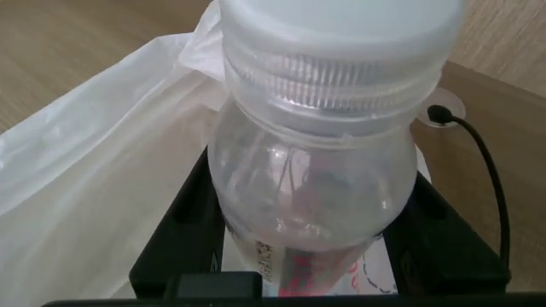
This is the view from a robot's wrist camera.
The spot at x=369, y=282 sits 211 millimeters from the camera.
